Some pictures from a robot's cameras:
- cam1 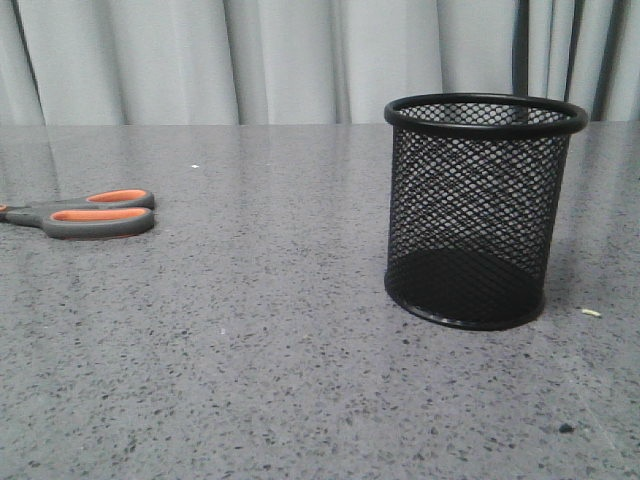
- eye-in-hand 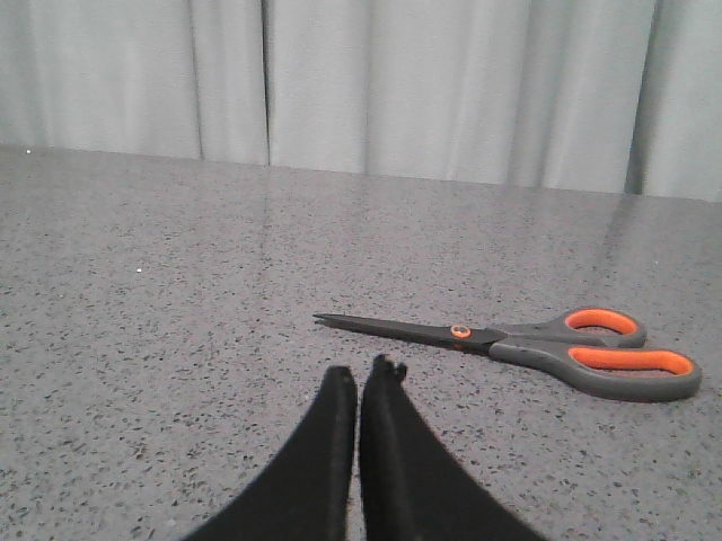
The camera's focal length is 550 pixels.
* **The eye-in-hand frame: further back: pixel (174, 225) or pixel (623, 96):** pixel (623, 96)
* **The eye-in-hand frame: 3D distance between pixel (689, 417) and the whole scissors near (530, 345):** 7.8 cm
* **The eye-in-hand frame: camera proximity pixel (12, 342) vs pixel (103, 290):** pixel (12, 342)
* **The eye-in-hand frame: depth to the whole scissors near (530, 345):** 29.4 cm
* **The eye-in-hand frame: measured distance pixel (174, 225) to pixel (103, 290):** 10.8 cm
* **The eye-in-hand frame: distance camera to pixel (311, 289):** 35.2 cm
